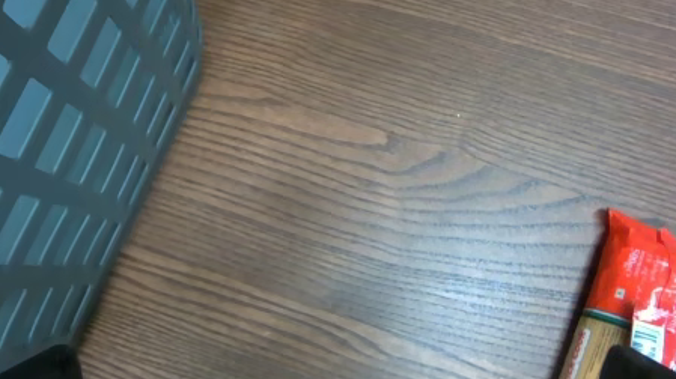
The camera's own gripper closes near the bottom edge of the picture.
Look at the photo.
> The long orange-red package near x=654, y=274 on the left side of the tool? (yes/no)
No
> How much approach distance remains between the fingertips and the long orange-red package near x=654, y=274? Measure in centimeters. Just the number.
15.8
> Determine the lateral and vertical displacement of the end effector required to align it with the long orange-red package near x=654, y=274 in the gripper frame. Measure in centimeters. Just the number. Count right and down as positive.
(18.2, 8.6)
